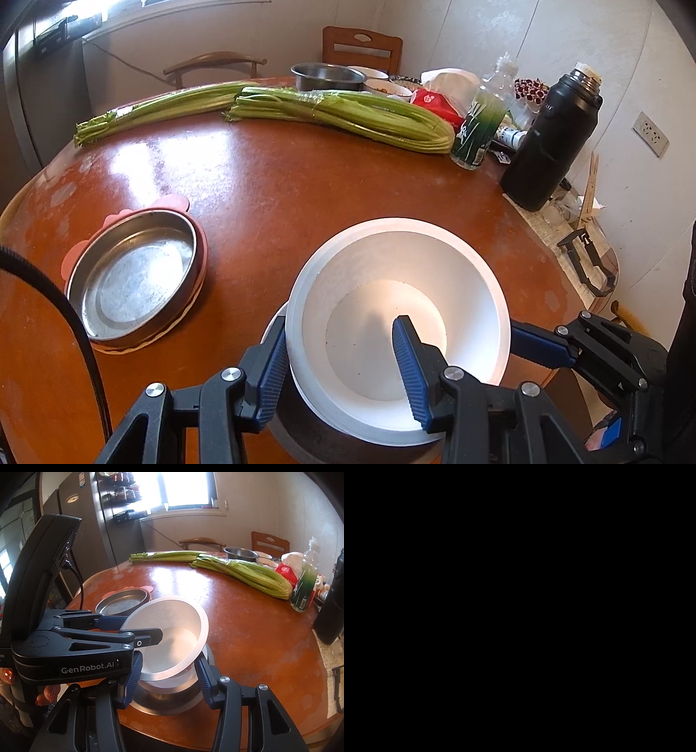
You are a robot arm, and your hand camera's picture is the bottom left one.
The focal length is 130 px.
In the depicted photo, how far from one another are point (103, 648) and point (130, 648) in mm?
18

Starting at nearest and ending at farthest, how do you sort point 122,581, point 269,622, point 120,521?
point 269,622, point 122,581, point 120,521

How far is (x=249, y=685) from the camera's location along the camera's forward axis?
0.17 m

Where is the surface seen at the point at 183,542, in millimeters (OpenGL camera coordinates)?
(141, 810, -1224)

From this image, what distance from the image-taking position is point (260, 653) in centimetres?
20.5

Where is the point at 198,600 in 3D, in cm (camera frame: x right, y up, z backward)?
(7.7, 5.1, -34.8)

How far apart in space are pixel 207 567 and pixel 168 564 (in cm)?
18.5

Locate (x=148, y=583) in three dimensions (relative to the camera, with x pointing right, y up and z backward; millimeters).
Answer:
(-72, 123, -451)

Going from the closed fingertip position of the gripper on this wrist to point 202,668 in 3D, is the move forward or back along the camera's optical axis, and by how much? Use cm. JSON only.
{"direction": "back", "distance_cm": 3.6}

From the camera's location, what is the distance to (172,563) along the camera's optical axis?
0.59m

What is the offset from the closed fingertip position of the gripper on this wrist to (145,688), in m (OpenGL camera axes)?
(-0.032, -0.048, -0.017)

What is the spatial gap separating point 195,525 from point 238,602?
3.918ft

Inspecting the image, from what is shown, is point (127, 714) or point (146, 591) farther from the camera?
point (146, 591)

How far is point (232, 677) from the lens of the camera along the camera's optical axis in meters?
0.19

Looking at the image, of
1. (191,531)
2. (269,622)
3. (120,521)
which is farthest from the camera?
(191,531)

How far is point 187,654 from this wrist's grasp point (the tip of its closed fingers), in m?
0.03

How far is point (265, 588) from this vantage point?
32.6 centimetres

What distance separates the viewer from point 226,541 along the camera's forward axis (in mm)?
1101

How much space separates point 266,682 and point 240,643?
9.4 cm

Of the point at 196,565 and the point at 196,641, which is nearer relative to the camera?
the point at 196,641

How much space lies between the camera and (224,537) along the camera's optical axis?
1080 millimetres

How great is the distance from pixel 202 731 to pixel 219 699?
12.9 centimetres

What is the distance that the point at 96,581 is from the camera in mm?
562

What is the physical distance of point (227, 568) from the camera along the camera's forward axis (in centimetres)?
41.2

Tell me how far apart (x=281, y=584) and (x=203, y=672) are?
1.281 feet

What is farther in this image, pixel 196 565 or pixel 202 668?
pixel 196 565

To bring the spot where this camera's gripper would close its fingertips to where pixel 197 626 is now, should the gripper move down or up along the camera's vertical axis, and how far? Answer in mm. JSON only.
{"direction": "up", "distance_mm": 29}
